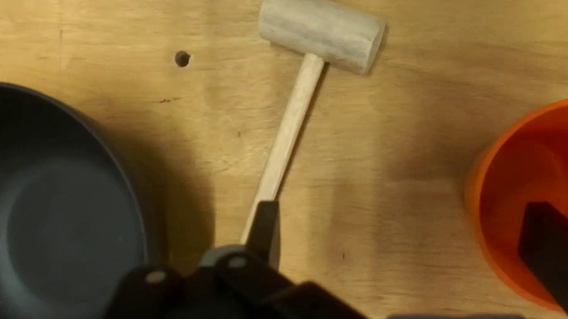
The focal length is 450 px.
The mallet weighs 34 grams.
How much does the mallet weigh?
34 grams

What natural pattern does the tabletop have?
grain

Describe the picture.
A wooden mallet lies on a wooden surface between a black bowl and an orange container, with black gripper fingers at the bottom and right edges.

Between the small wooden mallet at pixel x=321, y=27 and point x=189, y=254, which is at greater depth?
Point x=189, y=254

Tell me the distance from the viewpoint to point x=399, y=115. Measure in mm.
252 millimetres

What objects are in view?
mallet, black bowl, orange container, gripper

